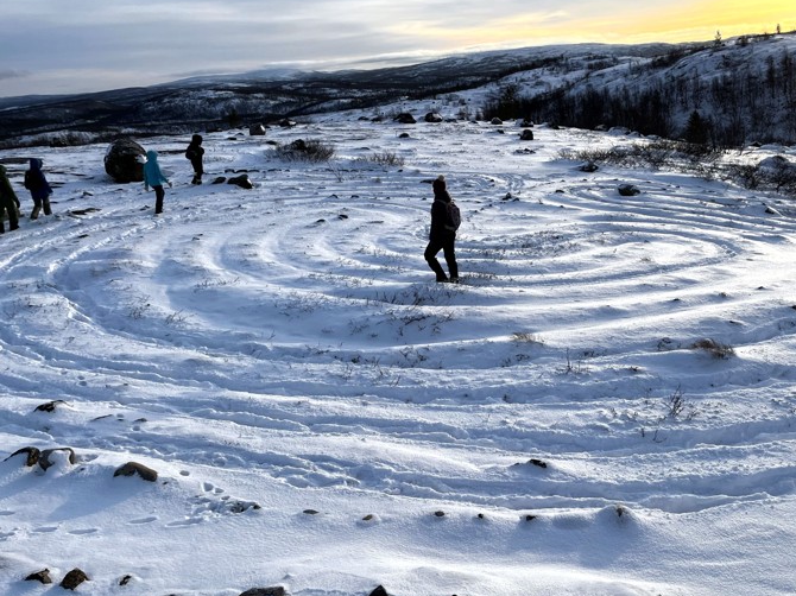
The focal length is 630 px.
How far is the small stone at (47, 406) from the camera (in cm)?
643.0
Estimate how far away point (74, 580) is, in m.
4.000
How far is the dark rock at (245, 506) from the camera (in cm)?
492.2
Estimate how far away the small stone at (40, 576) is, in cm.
401.2
